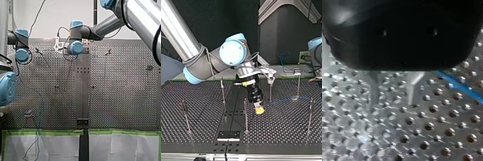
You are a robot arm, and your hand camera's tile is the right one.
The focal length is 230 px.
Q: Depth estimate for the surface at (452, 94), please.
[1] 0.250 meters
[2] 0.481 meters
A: [1] 0.250 meters
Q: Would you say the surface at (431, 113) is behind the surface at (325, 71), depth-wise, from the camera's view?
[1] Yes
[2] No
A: [2] No
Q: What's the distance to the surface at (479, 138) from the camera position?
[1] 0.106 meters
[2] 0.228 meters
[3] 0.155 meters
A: [2] 0.228 meters
